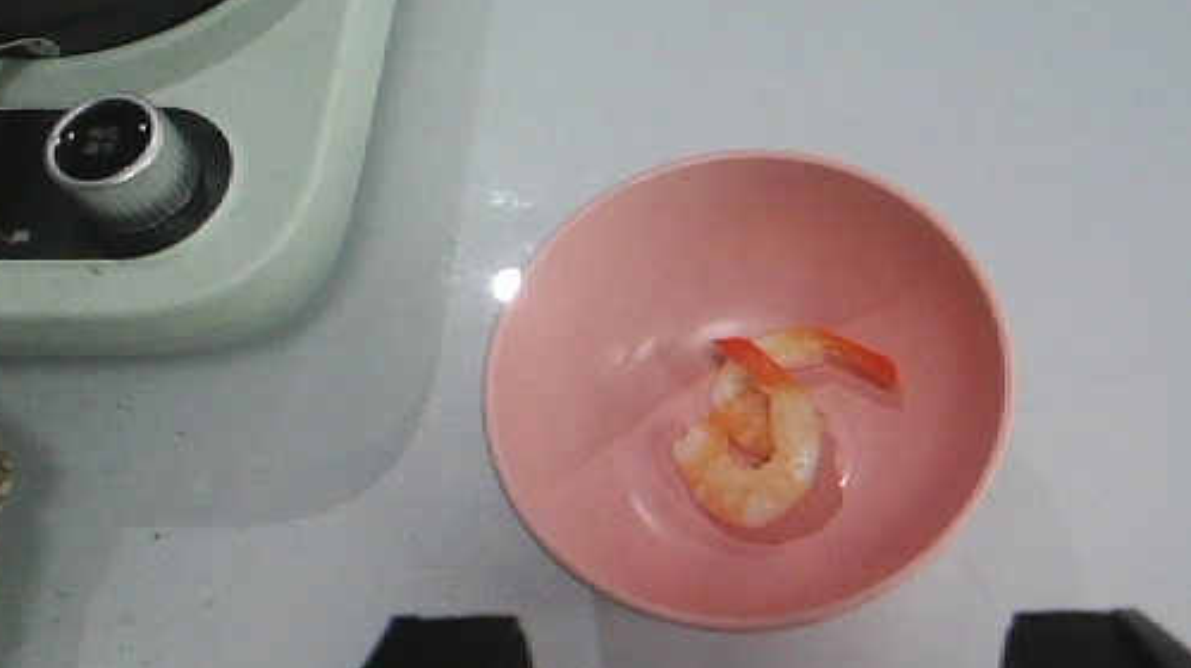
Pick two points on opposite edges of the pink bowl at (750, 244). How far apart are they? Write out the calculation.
Physical span ≈ 13.3 cm
Edges: (569, 567), (926, 210)
Span in pixels = √((926 − 569)² + (567 − 210)²) = 505 px
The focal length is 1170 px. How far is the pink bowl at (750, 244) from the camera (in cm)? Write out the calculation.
Distance = focal length × physical span / span in pixels = 1170 × 13.3 / 505 = 30.8 cm
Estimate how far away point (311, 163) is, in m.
0.336
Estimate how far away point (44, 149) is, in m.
0.341
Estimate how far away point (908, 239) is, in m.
0.322
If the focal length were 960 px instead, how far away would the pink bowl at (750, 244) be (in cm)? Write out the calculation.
Distance = focal length × physical span / span in pixels = 960 × 13.3 / 505 = 25.3 cm
